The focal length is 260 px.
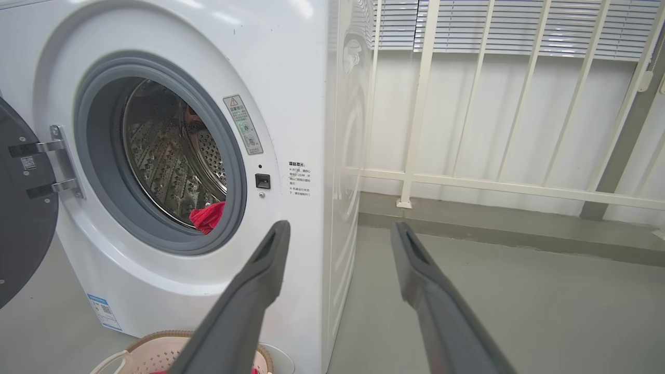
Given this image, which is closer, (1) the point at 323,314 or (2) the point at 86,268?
(1) the point at 323,314

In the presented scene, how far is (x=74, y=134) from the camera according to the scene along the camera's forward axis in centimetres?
42.0

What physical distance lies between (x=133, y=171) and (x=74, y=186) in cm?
9.7

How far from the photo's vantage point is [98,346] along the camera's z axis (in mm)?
575

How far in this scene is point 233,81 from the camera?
1.048ft

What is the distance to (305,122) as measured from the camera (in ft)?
0.99

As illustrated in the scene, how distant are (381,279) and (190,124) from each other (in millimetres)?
722

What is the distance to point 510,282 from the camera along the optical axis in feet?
2.61

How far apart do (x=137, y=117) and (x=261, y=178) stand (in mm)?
357

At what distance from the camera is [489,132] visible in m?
1.04

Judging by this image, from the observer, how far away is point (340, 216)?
45.1 cm

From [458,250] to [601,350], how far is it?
45.3 cm

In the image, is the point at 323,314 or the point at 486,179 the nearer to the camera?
the point at 323,314

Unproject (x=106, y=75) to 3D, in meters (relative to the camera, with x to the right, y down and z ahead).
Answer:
(-0.327, -0.161, 0.359)

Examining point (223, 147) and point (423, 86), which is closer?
point (223, 147)

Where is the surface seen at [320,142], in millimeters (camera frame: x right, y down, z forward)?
(-12, -52, 308)

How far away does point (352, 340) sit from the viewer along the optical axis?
1.995 feet

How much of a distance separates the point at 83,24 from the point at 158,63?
0.13m

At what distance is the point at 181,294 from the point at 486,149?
1.17 metres

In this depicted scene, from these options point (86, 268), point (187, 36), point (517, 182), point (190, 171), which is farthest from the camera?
point (517, 182)

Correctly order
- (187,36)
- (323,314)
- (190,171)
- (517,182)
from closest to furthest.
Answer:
(187,36) → (323,314) → (190,171) → (517,182)

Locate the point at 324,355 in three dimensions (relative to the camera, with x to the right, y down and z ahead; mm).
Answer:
(-10, 321, 476)

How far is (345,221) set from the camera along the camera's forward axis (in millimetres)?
518
